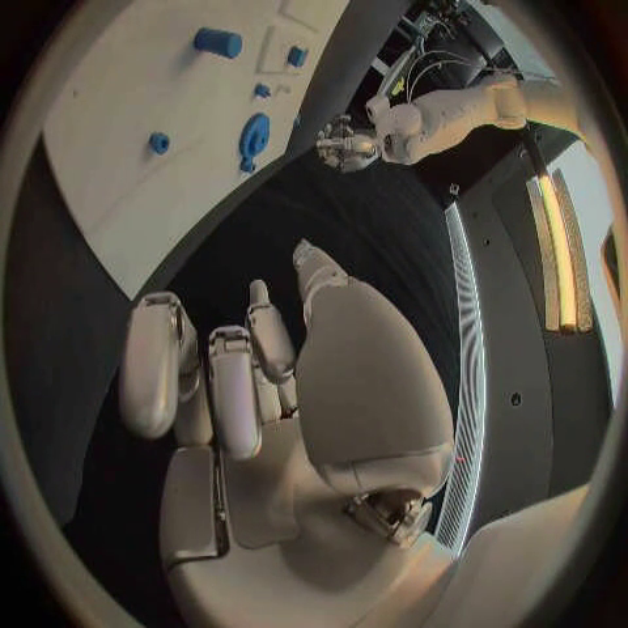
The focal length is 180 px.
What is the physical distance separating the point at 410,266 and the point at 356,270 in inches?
23.77

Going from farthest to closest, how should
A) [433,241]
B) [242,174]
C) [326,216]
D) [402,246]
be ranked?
[433,241] > [402,246] > [326,216] > [242,174]

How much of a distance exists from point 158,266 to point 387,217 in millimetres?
1458

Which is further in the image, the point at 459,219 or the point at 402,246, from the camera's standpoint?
the point at 459,219

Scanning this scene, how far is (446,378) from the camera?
3.920ft

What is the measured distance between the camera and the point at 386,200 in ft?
4.308

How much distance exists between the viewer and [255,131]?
0.196 meters

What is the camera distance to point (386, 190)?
1.369 metres

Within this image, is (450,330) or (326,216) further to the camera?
(450,330)

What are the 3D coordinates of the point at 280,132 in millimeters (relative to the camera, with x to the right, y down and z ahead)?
(-56, -286, 277)

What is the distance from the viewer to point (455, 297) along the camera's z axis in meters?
1.604

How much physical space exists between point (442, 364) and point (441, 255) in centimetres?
104.5

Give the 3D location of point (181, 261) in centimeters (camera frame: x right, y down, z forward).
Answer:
(-20.8, -6.8, 23.8)

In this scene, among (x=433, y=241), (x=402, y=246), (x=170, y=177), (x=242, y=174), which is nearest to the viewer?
(x=170, y=177)

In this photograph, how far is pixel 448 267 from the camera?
1663 millimetres

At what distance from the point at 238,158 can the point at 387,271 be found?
1.072m

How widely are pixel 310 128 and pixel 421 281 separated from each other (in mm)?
1293

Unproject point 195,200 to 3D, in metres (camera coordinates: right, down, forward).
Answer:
(-0.151, -0.120, 0.189)

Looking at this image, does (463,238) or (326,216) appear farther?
(463,238)

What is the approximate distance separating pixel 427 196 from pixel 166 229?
110.02 inches

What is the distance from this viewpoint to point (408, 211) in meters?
1.476

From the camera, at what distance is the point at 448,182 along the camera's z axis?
2008 millimetres

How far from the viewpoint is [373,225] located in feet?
3.714
